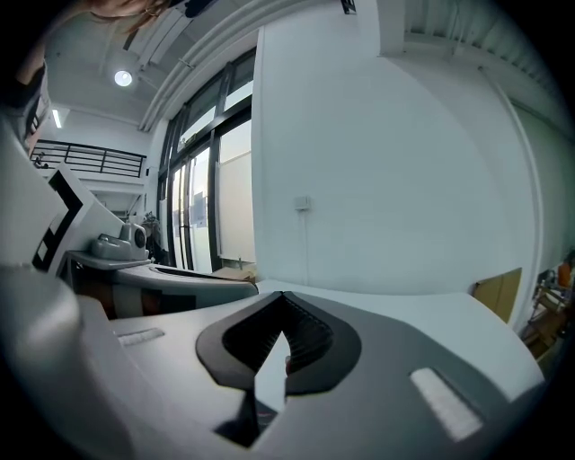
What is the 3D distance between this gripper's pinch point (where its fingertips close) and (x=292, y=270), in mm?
765

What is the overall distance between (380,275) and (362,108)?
3.174ft

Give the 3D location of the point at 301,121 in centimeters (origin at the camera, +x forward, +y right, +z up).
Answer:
(76.4, 9.8, 68.6)

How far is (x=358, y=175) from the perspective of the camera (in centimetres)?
65.2

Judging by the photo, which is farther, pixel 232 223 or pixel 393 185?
pixel 232 223

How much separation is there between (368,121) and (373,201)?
473 millimetres

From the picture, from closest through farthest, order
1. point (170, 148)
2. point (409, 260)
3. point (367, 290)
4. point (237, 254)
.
1. point (409, 260)
2. point (367, 290)
3. point (237, 254)
4. point (170, 148)

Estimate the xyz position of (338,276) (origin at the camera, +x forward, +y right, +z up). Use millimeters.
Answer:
(716, 293, -285)

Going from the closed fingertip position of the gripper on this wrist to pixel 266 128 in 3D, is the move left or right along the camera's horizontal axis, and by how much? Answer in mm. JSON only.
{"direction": "left", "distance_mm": 142}

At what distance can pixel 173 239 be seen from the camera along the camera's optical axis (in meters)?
2.282

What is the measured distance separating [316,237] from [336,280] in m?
0.274

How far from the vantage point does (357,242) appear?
0.670 meters

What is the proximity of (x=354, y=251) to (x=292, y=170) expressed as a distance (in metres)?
0.597

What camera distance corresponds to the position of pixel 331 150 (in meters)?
0.703

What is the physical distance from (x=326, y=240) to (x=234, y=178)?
1.286 m

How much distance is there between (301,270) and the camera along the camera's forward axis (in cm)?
80.8

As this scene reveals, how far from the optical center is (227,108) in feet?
5.048

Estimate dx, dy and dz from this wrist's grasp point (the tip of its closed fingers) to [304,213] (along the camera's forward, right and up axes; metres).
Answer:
(0.687, 0.111, 0.127)

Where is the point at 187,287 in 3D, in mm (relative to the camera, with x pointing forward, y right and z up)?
(68, -61, -37)

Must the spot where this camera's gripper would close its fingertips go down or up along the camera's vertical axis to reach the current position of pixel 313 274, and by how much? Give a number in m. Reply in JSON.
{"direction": "down", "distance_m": 0.237}

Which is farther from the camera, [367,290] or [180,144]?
[180,144]

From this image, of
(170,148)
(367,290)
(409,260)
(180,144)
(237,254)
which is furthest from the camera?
(170,148)

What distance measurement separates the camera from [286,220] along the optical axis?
2.764 ft

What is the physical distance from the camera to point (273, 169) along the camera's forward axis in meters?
0.866

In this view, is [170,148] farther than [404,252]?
Yes

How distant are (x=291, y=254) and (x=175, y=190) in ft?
9.038

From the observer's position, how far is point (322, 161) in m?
0.728
